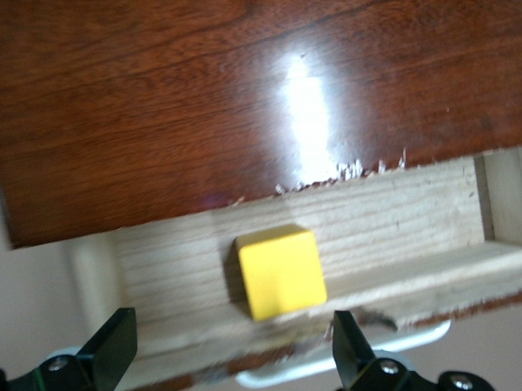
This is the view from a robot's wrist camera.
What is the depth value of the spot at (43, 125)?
Somewhere near 0.161 m.
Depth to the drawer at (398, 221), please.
About 0.272 m.
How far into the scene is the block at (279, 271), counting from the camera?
I'd say 0.216 m.
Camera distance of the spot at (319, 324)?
About 0.217 m from the camera.
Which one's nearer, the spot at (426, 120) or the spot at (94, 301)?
I'd say the spot at (426, 120).
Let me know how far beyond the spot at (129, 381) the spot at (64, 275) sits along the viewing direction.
I'd say 0.160 m.
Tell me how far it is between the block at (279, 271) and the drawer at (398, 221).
About 0.118 m.
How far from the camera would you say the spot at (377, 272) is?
I'd estimate 0.261 m.
